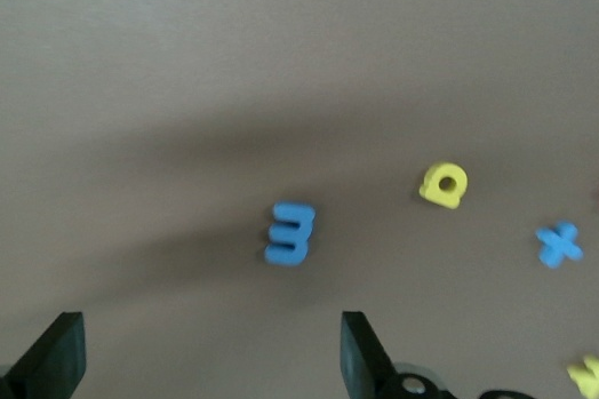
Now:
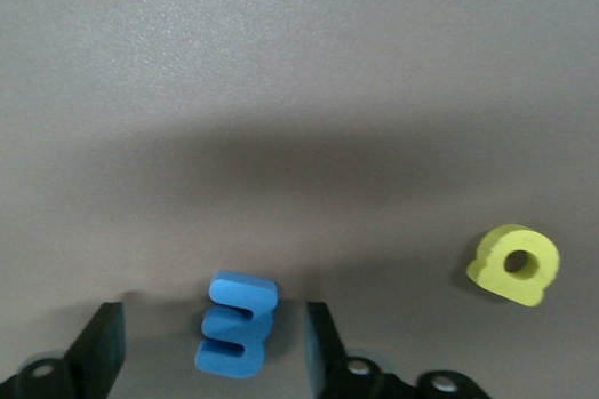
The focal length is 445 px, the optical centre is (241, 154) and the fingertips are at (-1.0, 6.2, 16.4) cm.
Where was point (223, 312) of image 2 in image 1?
[281, 226]
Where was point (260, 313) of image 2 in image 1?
[304, 224]
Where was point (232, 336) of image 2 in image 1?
[287, 240]
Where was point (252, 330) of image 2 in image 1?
[299, 235]
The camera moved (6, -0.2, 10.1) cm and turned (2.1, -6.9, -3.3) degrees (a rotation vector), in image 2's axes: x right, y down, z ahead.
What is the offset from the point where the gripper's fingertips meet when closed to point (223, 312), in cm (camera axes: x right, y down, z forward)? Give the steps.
Match in image 1: (281, 226)
Lens distortion: small
Corrected for the turn = (281, 226) rotated by (-2.1, 6.9, 3.3) degrees = (331, 248)
Disparity in x = 331 - 223 = 108 px
Pixels from centre = 331 - 241 = 90 px
Depth = (focal length · move right - pixels from centre · move ahead) / disparity = (445 · 6 - 90 · 10.1) / 108 = (2670 - 909) / 108 = 1761 / 108 = 16.3 cm
Right of the camera = (x - centre x) · depth / focal length = (223 - 241) · 16.3 / 445 = -0.7 cm
Down from the camera = (y - centre y) · depth / focal length = (312 - 154) · 16.3 / 445 = 5.8 cm
Offset = (right, down, depth) - fingertips = (-0.7, 5.8, 16.3) - (-1.0, 6.2, 16.4) = (0.3, -0.4, -0.1) cm
Between the fingers? yes
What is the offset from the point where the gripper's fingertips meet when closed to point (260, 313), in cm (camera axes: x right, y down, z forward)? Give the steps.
Match in image 1: (304, 224)
Lens distortion: small
Corrected for the turn = (304, 224) rotated by (-2.1, 6.9, 3.3) degrees = (356, 248)
Disparity in x = 356 - 260 = 96 px
Pixels from centre = 356 - 241 = 115 px
Depth = (focal length · move right - pixels from centre · move ahead) / disparity = (445 · 6 - 115 · 10.1) / 96 = (2670 - 1161.5) / 96 = 1508.5 / 96 = 15.7 cm
Right of the camera = (x - centre x) · depth / focal length = (260 - 241) · 15.7 / 445 = 0.7 cm
Down from the camera = (y - centre y) · depth / focal length = (313 - 154) · 15.7 / 445 = 5.6 cm
Offset = (right, down, depth) - fingertips = (0.7, 5.6, 15.7) - (-1.0, 6.2, 16.4) = (1.7, -0.6, -0.7) cm
Between the fingers? yes
